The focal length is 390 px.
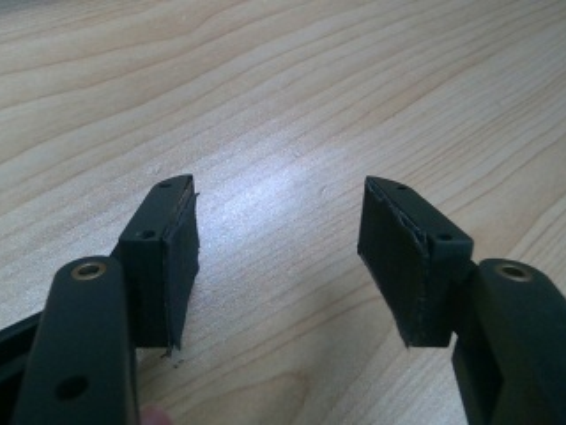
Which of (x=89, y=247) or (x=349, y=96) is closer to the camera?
(x=89, y=247)

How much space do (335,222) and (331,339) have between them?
0.038m

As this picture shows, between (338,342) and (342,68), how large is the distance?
109 mm

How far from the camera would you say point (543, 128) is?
180mm

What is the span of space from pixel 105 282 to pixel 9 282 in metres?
0.049

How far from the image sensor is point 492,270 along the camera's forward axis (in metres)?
0.072

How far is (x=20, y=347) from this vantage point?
0.064m

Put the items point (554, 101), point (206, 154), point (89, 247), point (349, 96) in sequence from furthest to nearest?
point (554, 101) > point (349, 96) > point (206, 154) > point (89, 247)

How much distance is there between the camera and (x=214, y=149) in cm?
12.8

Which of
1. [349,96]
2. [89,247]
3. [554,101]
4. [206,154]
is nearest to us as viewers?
[89,247]

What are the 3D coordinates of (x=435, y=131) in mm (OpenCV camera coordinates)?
(62, -33, 160)

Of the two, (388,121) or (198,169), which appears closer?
(198,169)

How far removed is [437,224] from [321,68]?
10.1 cm

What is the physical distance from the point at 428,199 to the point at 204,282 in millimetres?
87

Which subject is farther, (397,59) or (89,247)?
(397,59)

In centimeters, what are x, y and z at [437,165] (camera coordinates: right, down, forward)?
(6.0, -1.8, 15.3)

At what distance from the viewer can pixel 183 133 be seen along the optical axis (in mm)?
127

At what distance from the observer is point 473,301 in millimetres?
70

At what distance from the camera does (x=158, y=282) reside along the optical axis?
2.90 inches

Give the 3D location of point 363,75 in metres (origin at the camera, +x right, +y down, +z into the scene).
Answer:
(0.033, -0.057, 0.163)

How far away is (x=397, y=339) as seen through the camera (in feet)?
0.390

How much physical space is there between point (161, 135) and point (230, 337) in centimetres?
6.8

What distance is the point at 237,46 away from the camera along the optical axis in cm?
15.0
